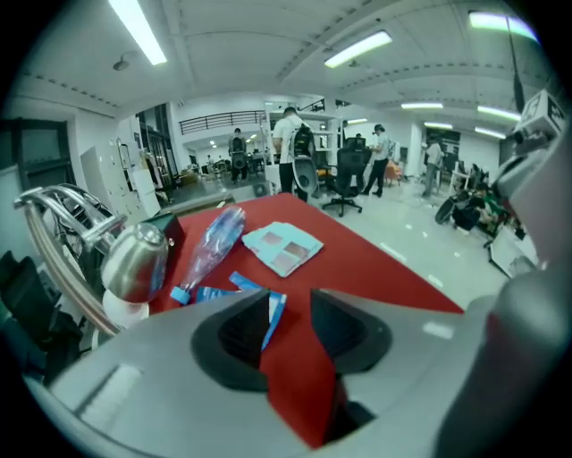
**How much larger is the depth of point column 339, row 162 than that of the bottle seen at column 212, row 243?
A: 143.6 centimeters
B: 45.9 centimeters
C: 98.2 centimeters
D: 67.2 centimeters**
A

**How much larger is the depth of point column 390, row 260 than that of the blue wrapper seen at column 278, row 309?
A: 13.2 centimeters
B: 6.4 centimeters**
B

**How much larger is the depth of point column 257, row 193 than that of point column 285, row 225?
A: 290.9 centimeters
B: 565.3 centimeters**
A

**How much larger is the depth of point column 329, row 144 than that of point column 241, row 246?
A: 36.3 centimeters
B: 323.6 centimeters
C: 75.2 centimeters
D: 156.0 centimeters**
B

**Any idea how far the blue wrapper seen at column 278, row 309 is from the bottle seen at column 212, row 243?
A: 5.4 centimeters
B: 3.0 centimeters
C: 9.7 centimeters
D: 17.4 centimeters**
D

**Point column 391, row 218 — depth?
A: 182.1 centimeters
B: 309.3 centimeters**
A

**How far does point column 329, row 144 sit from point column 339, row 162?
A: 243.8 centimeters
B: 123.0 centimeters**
A

